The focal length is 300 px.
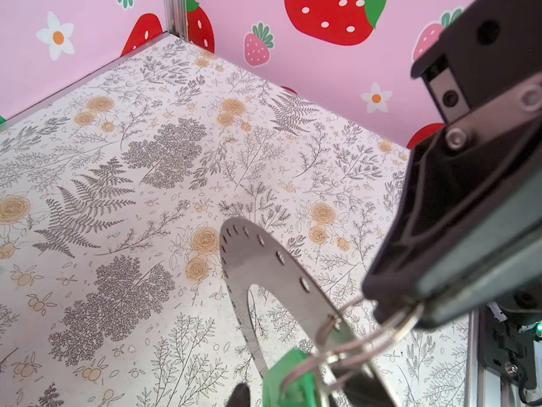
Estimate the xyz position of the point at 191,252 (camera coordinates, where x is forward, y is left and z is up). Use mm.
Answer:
(384, 102, -61)

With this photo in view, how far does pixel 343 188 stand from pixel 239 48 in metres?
0.421

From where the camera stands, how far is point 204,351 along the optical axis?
316 millimetres

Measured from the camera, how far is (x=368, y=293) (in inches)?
2.33

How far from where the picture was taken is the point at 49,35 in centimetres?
50.5

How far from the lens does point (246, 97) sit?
1.974ft

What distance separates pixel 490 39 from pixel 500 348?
0.420 metres

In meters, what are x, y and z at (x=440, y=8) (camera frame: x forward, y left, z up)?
(0.494, -0.277, 0.293)

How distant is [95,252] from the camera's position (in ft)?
1.196

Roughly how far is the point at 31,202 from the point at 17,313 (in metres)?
0.140

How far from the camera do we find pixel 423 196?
0.081m

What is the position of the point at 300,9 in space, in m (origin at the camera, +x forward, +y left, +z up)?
(0.597, -0.058, 0.345)

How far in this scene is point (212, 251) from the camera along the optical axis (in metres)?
0.389

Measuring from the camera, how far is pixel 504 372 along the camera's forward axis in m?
0.344

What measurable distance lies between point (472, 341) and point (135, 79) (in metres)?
0.676

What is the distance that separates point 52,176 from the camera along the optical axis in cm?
42.0

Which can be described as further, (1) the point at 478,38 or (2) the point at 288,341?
(2) the point at 288,341

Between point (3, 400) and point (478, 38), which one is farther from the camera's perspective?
point (3, 400)

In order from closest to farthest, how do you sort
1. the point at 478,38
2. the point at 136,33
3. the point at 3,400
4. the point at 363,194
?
the point at 478,38 → the point at 3,400 → the point at 363,194 → the point at 136,33

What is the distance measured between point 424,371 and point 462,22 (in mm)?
366

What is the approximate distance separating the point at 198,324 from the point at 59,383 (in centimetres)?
13.5

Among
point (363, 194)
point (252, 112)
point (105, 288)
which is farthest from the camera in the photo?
point (252, 112)

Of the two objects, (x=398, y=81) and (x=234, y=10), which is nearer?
(x=398, y=81)
